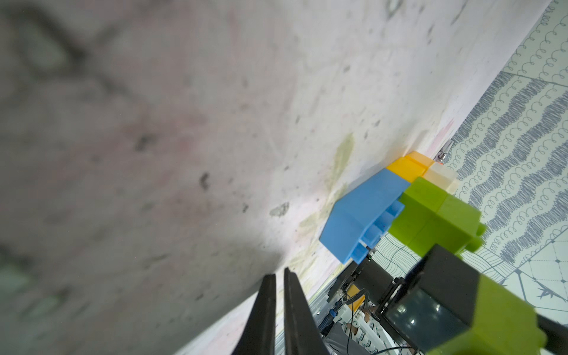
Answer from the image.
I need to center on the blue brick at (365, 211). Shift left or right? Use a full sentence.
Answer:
To grasp the blue brick at (365, 211), the jaws have to slide right.
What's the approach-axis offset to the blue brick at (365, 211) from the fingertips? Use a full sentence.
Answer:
To be level with the blue brick at (365, 211), the gripper must still advance 2.2 centimetres.
